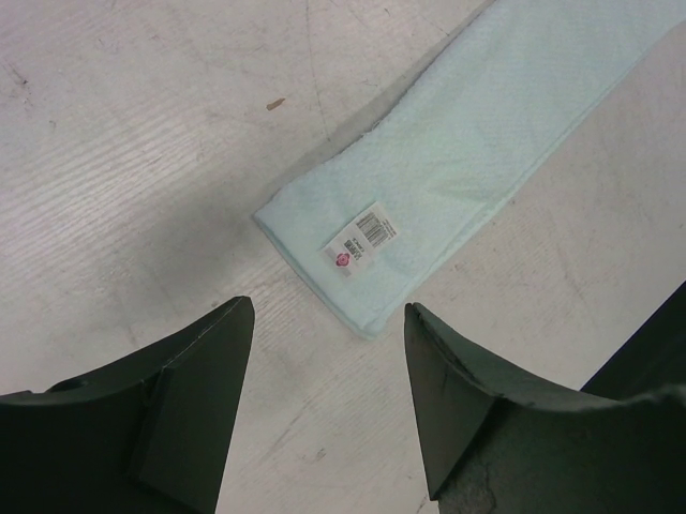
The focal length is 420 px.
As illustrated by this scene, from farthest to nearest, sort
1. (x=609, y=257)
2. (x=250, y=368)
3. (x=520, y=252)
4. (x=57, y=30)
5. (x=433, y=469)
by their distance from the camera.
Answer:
(x=609, y=257), (x=520, y=252), (x=250, y=368), (x=57, y=30), (x=433, y=469)

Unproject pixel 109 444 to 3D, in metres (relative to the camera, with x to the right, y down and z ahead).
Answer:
(-0.034, 0.027, 0.061)

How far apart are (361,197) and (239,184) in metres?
0.078

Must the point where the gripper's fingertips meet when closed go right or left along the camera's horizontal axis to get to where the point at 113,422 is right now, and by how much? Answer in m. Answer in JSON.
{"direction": "left", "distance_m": 0.029}

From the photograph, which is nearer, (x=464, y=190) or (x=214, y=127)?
(x=214, y=127)

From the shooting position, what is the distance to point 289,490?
285 mm

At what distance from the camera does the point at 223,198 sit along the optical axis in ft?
0.795

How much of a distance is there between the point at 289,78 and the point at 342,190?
2.87 inches

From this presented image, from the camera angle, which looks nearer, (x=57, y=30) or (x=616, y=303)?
(x=57, y=30)

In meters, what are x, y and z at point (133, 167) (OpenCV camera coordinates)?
(-0.110, -0.050, 0.223)

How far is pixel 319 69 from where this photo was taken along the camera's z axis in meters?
0.253

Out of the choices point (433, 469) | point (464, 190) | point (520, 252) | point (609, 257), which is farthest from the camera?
point (609, 257)

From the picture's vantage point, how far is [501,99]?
1.004 ft

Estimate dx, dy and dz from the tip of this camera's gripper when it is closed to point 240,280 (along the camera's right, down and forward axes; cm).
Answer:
(-5.5, -0.6, 10.3)

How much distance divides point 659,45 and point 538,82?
143 millimetres

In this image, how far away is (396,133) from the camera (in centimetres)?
27.7

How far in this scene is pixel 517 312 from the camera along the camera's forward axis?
34.1 centimetres

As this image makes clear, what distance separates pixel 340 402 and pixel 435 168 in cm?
17.5

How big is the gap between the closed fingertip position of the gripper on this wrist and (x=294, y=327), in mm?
125

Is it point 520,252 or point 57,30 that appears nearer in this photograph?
point 57,30

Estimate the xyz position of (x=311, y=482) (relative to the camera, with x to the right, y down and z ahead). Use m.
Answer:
(-0.020, 0.153, 0.291)

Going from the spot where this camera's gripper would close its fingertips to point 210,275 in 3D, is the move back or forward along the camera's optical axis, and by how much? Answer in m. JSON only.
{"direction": "forward", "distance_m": 0.096}

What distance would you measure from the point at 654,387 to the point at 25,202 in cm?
55.0

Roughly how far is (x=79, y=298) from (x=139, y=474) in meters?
0.185

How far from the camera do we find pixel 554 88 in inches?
12.77

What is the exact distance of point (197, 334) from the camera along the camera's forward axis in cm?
10.6

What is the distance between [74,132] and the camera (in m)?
0.210
